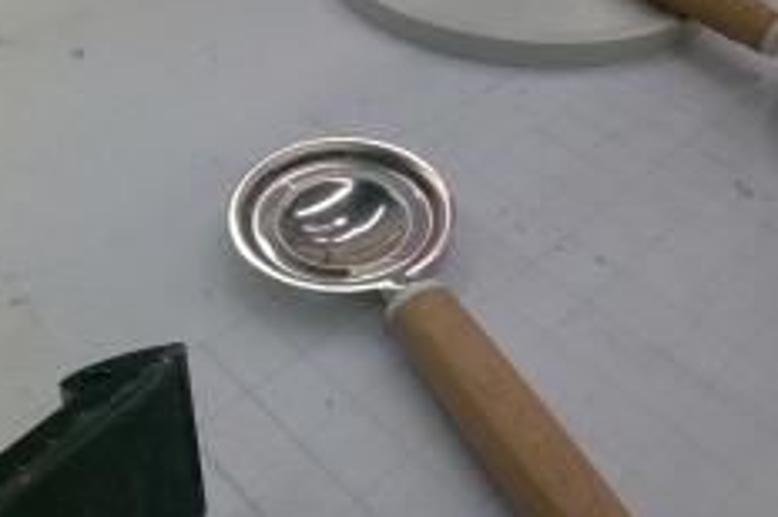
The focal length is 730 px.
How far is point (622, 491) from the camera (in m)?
0.196
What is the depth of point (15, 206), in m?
0.250
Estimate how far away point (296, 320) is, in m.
0.226
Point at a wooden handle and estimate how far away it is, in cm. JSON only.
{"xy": [558, 495], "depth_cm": 17.7}
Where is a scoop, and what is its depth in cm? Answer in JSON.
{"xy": [340, 206], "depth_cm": 24.1}
